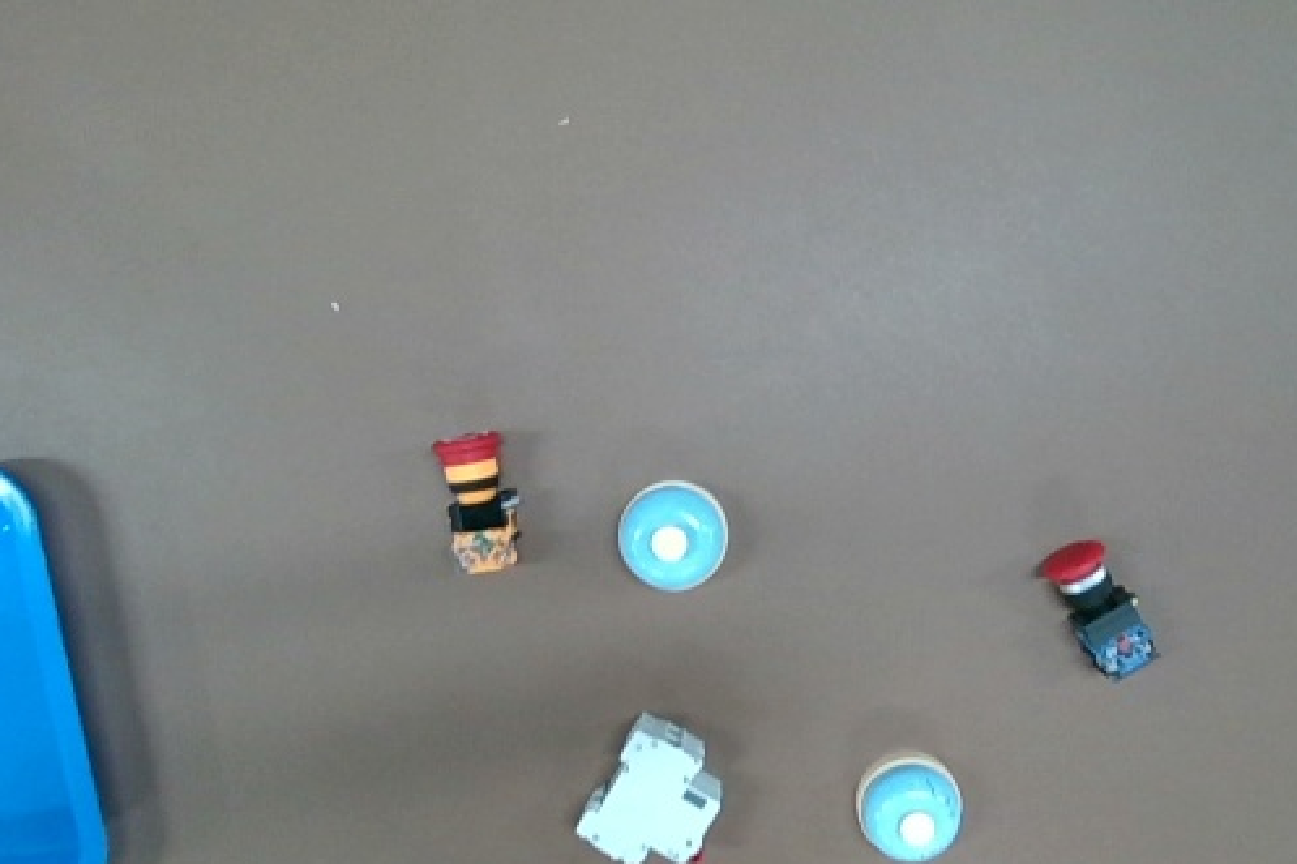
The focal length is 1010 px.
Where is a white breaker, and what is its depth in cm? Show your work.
Position in the image: (651, 797)
Edge pixels: (612, 775), (710, 824)
Size in the image = sqrt((710 - 612)^2 + (824 - 775)^2) = 110 px
Actual size ≈ 6.4 cm
Depth = focal length * actual size / size in the image = 1010 * 6.4 / 110 = 58.8 cm
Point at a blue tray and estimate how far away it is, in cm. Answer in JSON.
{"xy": [37, 833], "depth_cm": 61.1}
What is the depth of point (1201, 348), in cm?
58.9
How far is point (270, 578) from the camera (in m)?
0.595
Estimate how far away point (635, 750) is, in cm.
58.3
